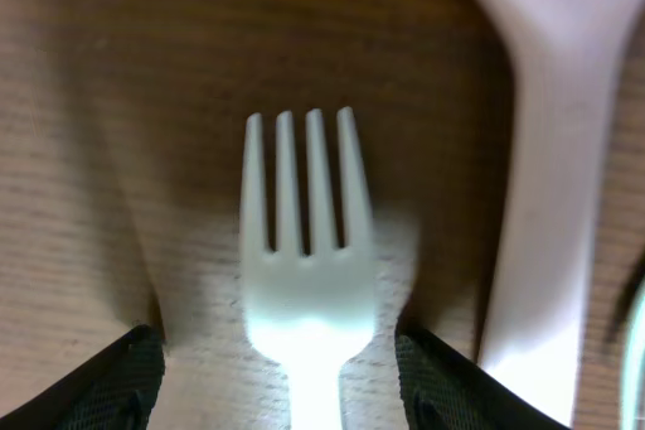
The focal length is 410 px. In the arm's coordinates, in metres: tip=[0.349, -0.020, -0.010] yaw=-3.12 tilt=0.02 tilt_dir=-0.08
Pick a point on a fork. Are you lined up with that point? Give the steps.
Fork: at (310, 293)
Going straight down, the gripper lands at: (269, 348)
Offset right in the image ≈ 0.008 m
Offset up in the image ≈ 0.018 m
Image right, in the arm's axes = (cos(yaw), sin(yaw)) = (cos(-3.12), sin(-3.12)) = (-1.000, -0.022)
Image up, in the arm's axes = (-sin(yaw), cos(yaw)) = (0.022, -1.000)
Move = offset right * image right + offset up * image up = 0.008 * (-1.000, -0.022) + 0.018 * (0.022, -1.000) = (-0.008, -0.018) m
New position = tip + move = (0.349, -0.020) + (-0.008, -0.018) = (0.341, -0.038) m
Distance to move = sqrt((-0.008)^2 + (-0.018)^2) = 0.01970 m
Lined up (within 0.02 m)? 0.01970 < 0.02, so yes
